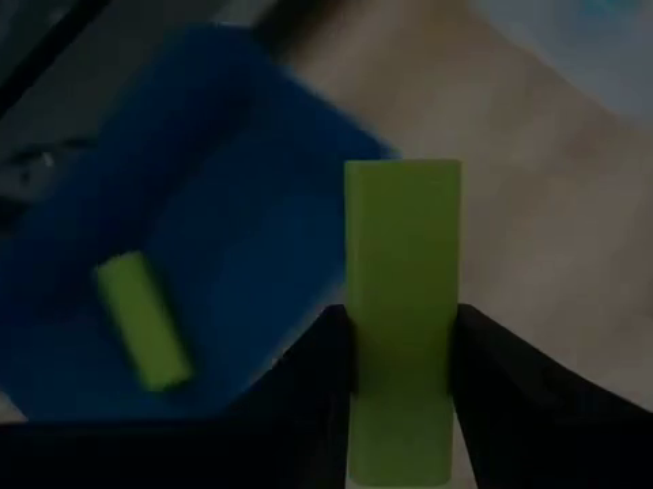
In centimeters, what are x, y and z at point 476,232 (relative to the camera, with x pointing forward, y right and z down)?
(23.5, 8.2, -0.6)

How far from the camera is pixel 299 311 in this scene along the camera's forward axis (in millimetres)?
246

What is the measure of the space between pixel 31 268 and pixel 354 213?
0.211 metres

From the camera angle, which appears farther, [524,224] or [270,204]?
[270,204]

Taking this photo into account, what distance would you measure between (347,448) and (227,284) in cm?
18.1

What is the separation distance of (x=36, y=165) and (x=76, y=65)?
0.068 m

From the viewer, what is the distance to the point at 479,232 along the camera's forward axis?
0.771ft

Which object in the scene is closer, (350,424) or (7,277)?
(350,424)

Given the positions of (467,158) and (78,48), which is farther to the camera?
(78,48)

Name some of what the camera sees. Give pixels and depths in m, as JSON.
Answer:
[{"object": "lime block", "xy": [400, 299], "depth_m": 0.088}]

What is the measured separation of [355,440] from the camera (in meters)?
0.093

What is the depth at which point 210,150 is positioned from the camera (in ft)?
0.858

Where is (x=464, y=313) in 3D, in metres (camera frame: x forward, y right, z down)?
(0.097, 0.031, 0.016)

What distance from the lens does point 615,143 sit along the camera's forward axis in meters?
0.228

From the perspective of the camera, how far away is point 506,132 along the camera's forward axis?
23.9cm

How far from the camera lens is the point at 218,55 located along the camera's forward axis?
0.698 ft

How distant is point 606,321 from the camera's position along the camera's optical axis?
0.218 meters

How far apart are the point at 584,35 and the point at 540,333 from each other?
17.0 centimetres
